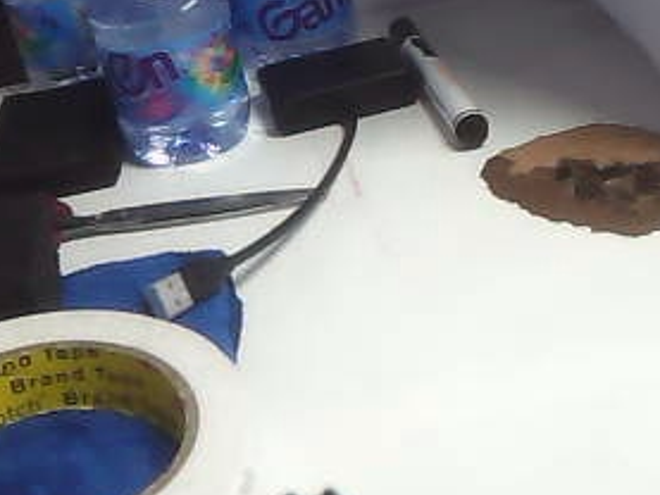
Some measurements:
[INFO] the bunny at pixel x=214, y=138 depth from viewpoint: Not in frame.
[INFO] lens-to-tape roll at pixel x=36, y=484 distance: 31 centimetres.
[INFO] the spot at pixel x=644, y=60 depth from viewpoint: 54 centimetres.
